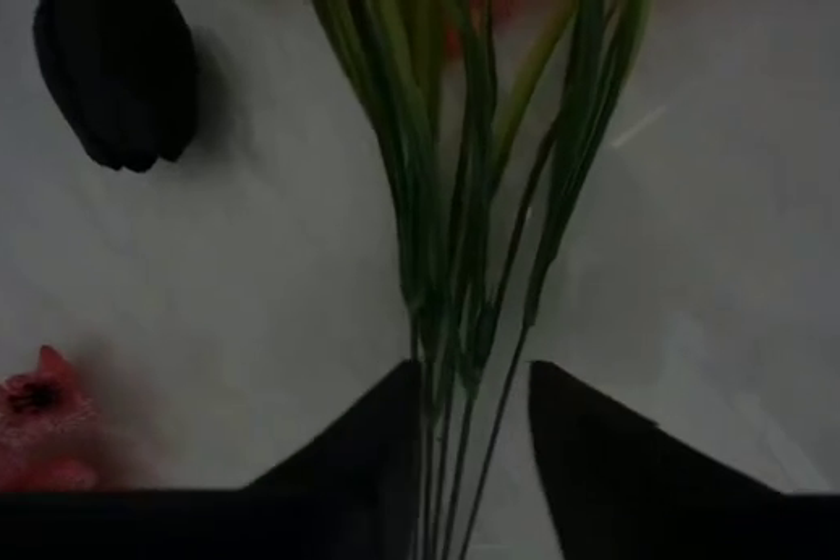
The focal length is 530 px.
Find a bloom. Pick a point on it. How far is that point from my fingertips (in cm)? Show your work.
Where the fingertips would meet: pixel (482, 387), depth ≈ 11.0 cm
Bloom: pixel (44, 407), depth ≈ 14.9 cm
Ahead = object depth - fingertip depth = 14.9 - 11.0 = 3.9 cm
Right of the fingertips ≈ -12.2 cm
Down from the fingertips ≈ 1.3 cm
Distance = sqrt(ahead^2 + right^2 + down^2) = sqrt(3.9^2 + (-12.2)^2 + 1.3^2) = 12.9 cm
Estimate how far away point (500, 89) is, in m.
0.140
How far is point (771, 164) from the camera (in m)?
0.154
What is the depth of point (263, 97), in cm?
15.4
